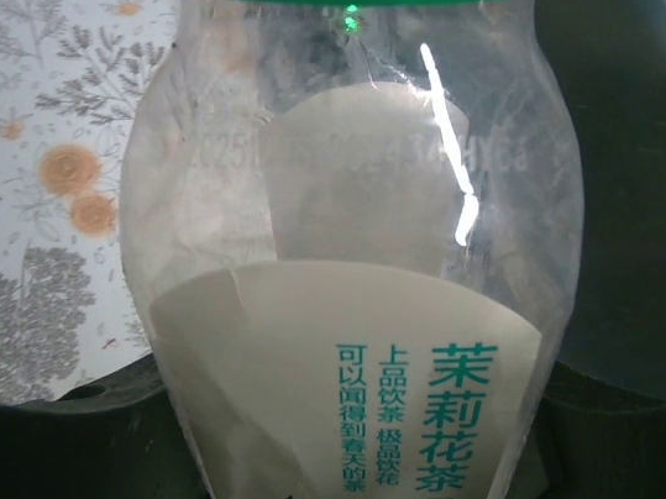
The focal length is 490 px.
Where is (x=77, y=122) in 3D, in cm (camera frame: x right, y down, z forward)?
(-19.2, -9.5, 36.6)

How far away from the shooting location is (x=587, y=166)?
421 mm

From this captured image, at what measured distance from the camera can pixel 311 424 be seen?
0.063 meters

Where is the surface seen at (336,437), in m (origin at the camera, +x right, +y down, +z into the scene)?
(0.001, 0.025, 0.063)

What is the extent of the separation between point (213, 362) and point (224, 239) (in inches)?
0.65

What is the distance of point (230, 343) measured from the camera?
60mm

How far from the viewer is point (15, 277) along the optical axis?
0.321 meters

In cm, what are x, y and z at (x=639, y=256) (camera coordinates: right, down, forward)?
(25.8, 0.6, 39.7)

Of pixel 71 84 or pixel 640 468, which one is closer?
pixel 640 468

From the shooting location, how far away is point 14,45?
0.381 m

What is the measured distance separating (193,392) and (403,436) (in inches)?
1.16

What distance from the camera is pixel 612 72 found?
46.7cm

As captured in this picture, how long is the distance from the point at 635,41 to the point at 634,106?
0.089 metres

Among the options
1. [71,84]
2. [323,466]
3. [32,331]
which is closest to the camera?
[323,466]

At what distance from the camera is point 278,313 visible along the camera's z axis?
56 mm

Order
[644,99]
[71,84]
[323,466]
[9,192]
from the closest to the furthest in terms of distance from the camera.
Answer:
[323,466], [9,192], [71,84], [644,99]

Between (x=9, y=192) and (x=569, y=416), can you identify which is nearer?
(x=569, y=416)

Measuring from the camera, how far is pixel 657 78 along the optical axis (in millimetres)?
473

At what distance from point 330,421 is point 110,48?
0.419 meters

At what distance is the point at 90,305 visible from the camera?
322 mm

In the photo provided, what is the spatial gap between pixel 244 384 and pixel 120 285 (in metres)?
0.298

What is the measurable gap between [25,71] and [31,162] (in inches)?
3.21

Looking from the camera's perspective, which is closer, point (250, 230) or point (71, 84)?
point (250, 230)
